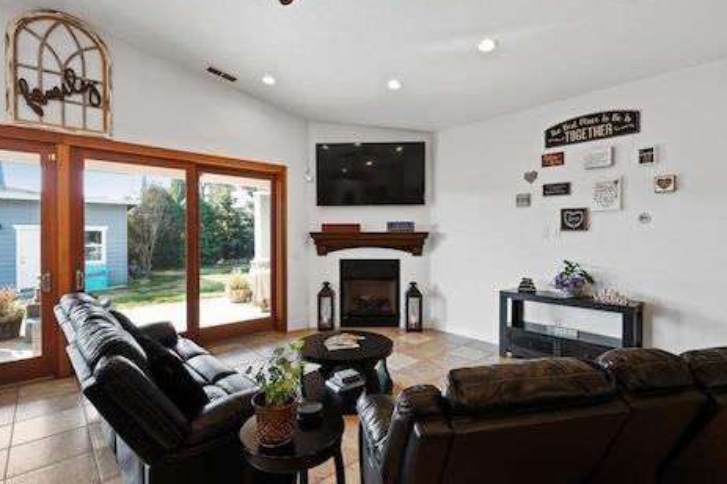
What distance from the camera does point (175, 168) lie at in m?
4.45

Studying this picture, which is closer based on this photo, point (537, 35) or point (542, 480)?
point (542, 480)

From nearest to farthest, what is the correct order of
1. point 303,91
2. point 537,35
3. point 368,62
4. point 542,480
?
point 542,480
point 537,35
point 368,62
point 303,91

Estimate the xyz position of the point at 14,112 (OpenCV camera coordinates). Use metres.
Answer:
(-3.12, -1.16, 3.38)

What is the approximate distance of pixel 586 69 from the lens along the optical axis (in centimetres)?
361

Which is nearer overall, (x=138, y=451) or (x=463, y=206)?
(x=138, y=451)

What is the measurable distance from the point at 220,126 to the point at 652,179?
4805 millimetres

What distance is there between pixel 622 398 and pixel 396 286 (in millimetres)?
4272

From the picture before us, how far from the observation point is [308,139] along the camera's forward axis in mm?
5585

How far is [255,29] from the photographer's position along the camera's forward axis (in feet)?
11.2

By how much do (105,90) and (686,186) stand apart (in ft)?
18.8

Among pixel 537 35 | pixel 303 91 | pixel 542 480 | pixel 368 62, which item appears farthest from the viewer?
pixel 303 91

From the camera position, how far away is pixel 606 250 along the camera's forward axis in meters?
4.00

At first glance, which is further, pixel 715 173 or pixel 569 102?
pixel 569 102

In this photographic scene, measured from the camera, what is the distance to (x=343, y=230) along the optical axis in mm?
5548

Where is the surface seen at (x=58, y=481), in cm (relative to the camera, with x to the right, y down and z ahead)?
(-179, 141, 223)

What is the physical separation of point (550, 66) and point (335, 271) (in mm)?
3695

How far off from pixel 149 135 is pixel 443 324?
445cm

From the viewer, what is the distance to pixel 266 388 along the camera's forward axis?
5.15 feet

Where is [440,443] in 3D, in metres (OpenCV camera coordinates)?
(0.24, 0.64, 1.19)

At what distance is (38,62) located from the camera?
3.52 meters

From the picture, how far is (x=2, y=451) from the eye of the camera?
2527 mm

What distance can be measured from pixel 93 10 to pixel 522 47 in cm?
394
